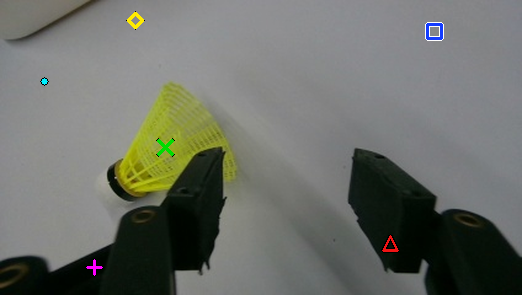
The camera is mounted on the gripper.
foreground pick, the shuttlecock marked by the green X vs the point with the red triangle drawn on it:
the point with the red triangle drawn on it
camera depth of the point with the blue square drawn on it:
0.205 metres
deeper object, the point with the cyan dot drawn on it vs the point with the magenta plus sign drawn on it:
the point with the cyan dot drawn on it
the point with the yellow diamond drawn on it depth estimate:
0.254 metres
